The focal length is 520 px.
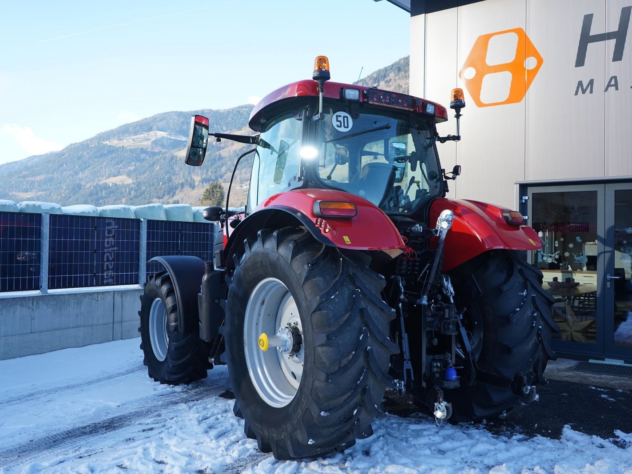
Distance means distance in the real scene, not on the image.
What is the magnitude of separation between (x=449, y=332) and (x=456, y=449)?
2.47 ft

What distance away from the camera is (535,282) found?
3776mm

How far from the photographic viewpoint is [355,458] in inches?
122

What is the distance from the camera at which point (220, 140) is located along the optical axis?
4.15 m

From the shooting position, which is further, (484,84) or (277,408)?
(484,84)

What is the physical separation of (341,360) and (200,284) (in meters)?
2.54

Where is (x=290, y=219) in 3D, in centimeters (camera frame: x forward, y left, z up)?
(337, 16, 12)

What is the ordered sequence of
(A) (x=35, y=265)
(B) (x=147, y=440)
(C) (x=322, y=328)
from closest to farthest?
(C) (x=322, y=328) < (B) (x=147, y=440) < (A) (x=35, y=265)

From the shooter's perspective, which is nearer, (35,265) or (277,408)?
(277,408)

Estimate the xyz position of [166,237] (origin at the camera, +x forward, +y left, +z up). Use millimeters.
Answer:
(9040, 2616, -15)

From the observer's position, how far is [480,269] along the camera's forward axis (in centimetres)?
370

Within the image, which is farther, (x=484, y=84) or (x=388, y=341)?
(x=484, y=84)

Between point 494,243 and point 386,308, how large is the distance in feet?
3.56

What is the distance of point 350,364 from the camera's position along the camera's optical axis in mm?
2683

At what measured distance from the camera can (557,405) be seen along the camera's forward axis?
4553 millimetres

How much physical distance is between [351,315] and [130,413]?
2.42m

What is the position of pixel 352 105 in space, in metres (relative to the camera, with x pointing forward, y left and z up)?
(3.64, -0.25, 0.92)

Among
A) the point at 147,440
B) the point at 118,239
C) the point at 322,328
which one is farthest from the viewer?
the point at 118,239

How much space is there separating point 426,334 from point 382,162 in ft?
4.17

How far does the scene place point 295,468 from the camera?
297 centimetres

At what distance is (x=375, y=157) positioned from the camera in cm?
376

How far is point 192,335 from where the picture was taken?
4.81 metres

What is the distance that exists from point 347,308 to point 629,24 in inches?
234
